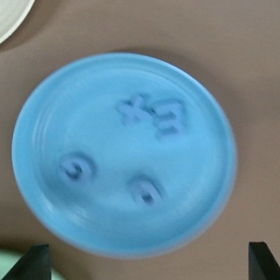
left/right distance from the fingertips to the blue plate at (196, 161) right: 1.4 inches
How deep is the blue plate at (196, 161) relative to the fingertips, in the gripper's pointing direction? 6.4 inches
